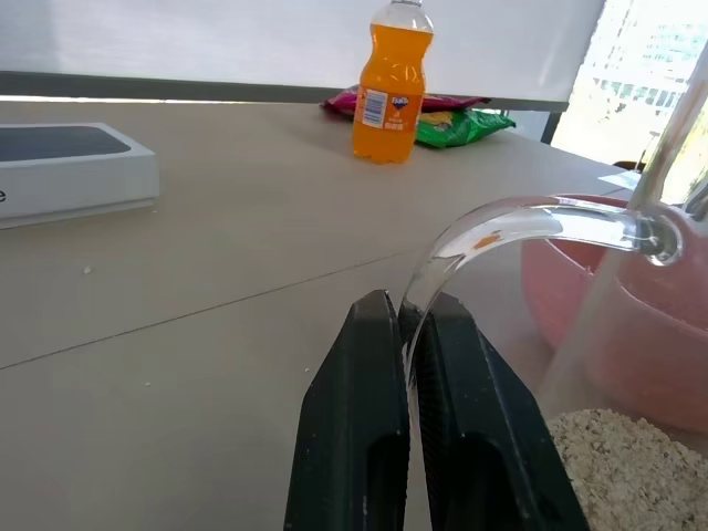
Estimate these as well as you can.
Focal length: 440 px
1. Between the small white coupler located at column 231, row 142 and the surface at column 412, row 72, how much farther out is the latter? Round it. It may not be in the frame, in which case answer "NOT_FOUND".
NOT_FOUND
2. Where in the image do you see the oatmeal, and how far from the camera (in cm)? It may not be in the frame, in which case answer "NOT_FOUND".
column 621, row 464, 14 centimeters
